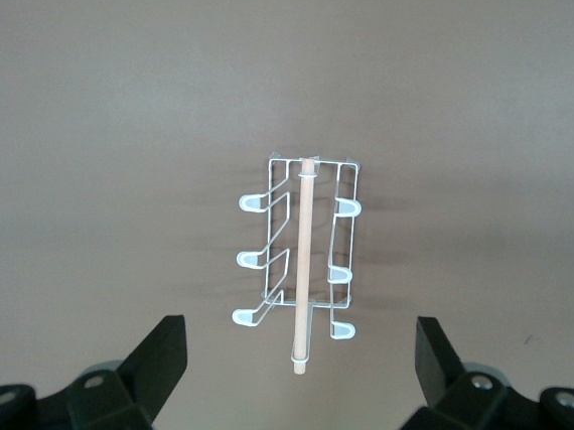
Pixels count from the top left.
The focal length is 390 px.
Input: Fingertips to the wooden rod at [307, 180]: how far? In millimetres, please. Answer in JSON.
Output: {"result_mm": 263}
